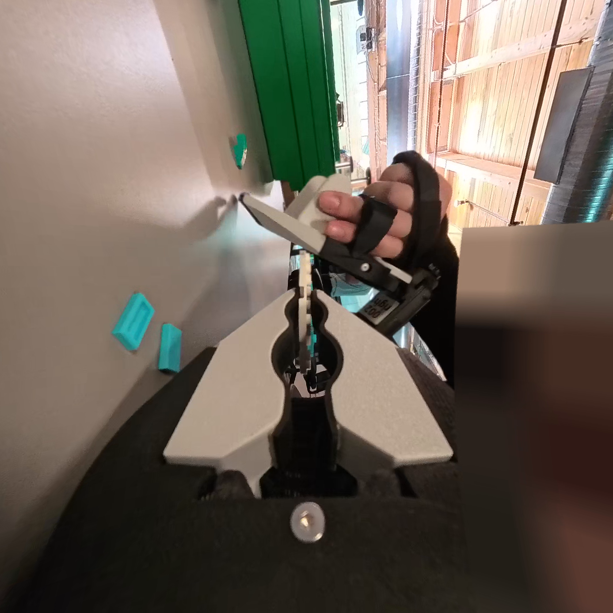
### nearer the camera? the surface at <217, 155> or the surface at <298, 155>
The surface at <217, 155>

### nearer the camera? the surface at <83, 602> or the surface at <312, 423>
The surface at <83, 602>

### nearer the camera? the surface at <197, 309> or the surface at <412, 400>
The surface at <412, 400>

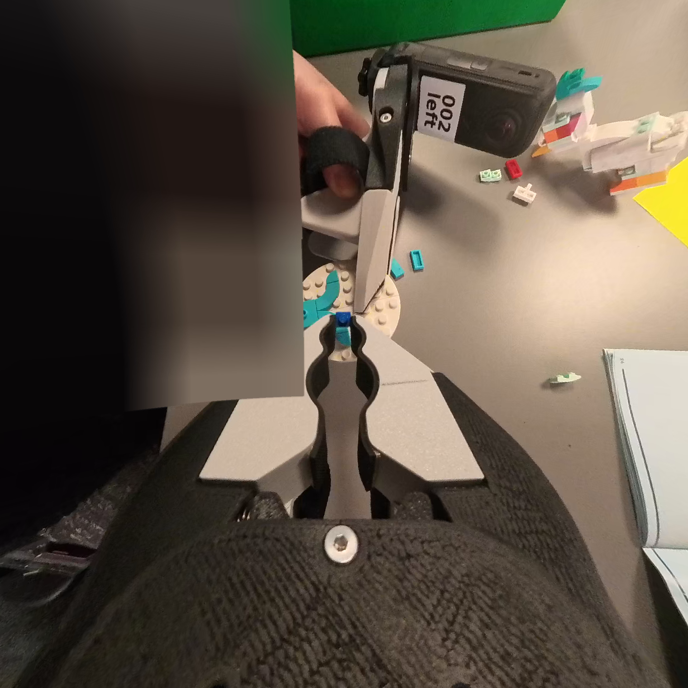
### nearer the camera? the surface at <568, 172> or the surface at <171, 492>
The surface at <171, 492>

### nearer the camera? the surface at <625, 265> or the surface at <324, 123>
The surface at <324, 123>

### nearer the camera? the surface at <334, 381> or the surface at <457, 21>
The surface at <334, 381>

